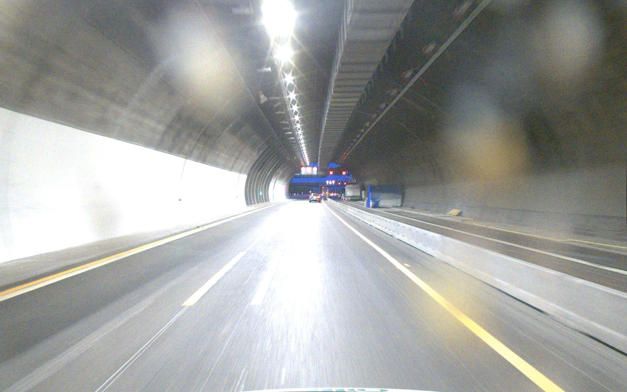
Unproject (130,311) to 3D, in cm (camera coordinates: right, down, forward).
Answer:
(-245, 146, 686)

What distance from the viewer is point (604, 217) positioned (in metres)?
18.6

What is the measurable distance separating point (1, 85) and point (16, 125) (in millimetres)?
1173

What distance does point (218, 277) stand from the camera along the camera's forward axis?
9521 mm

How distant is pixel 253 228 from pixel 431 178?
83.8 ft

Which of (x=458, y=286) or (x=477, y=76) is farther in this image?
(x=477, y=76)

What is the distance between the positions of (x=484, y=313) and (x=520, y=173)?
2098 cm

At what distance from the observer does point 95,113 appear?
14.5 meters

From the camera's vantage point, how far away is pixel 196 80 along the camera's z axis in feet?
65.5

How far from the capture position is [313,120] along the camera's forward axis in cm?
4942

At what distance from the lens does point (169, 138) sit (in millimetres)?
22063

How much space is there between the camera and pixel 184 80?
18993mm

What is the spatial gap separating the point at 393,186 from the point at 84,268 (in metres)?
49.8

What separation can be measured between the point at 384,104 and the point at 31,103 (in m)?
28.2

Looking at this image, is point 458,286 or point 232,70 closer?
point 458,286

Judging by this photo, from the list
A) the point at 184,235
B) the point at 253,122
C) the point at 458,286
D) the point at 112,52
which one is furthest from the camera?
the point at 253,122

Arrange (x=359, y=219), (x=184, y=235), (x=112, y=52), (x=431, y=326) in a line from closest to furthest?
(x=431, y=326) < (x=112, y=52) < (x=184, y=235) < (x=359, y=219)

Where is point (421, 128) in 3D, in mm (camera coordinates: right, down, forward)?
(7515, -4436, 38410)

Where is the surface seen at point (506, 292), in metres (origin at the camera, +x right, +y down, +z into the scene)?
(2.96, 1.49, 8.27)

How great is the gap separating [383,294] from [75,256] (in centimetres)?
745

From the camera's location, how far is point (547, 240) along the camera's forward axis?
1796 cm

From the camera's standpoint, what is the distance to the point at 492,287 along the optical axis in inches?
343

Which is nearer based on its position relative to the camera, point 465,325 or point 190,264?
point 465,325
